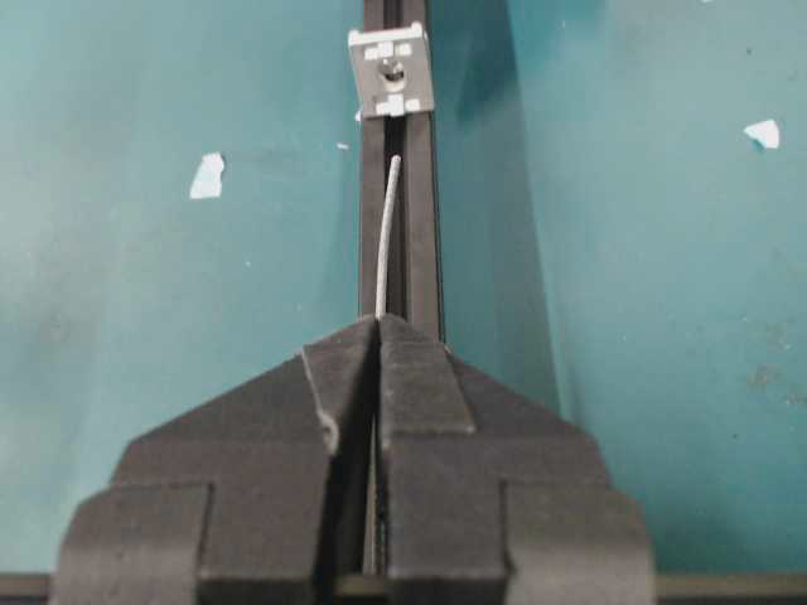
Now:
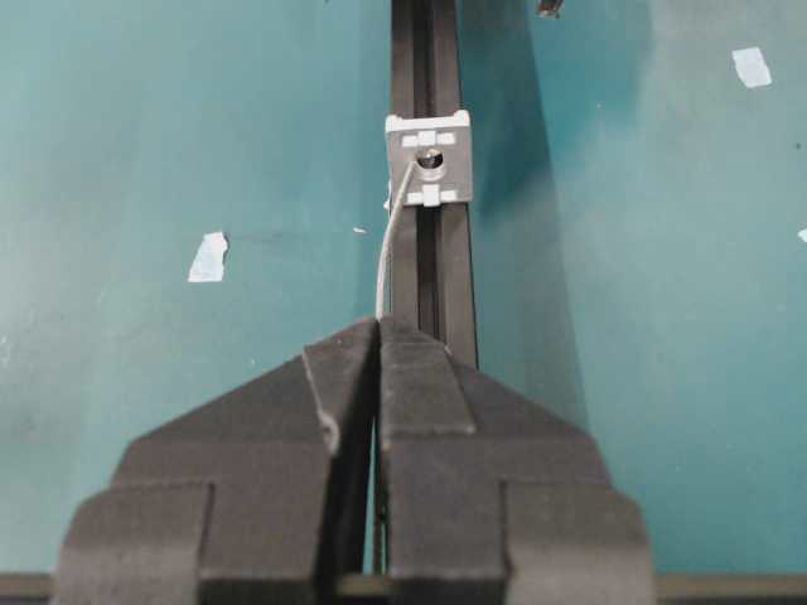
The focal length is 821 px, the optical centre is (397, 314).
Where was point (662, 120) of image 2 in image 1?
[624, 31]
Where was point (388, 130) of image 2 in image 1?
[351, 44]
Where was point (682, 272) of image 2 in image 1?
[637, 171]
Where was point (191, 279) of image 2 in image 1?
[192, 196]
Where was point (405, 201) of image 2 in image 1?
[374, 111]
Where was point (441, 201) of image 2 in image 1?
[406, 110]
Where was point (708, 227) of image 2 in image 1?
[662, 129]
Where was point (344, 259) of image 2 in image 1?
[328, 172]
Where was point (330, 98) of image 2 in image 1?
[315, 26]
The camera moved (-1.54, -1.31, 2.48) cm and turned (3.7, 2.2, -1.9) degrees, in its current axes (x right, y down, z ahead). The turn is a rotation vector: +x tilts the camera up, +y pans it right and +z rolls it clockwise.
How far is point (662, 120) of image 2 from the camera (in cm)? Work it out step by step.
Match in image 1: (624, 31)
Lens distortion: small
Corrected for the turn = (624, 31) rotated by (-3.7, -2.2, 1.9) degrees = (594, 98)
Parallax in x = 594 − 662 = -68 px
Pixels from centre = 594 − 397 = 197 px
Depth = (focal length × move right − pixels from centre × move ahead) / parallax = (821 × (-1.54) − 197 × 2.48) / (-68) = (-1264.34 − 488.56) / (-68) = -1752.9 / (-68) = 25.8 cm
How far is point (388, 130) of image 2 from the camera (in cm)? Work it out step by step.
Match in image 1: (351, 44)
Lens distortion: small
Corrected for the turn = (351, 44) rotated by (-3.7, -2.2, 1.9) degrees = (328, 99)
Parallax in x = 328 − 388 = -60 px
Pixels from centre = 328 − 397 = -69 px
Depth = (focal length × move right − pixels from centre × move ahead) / parallax = (821 × (-1.54) − (-69) × 2.48) / (-60) = (-1264.34 − (-171.12)) / (-60) = -1093.22 / (-60) = 18.2 cm
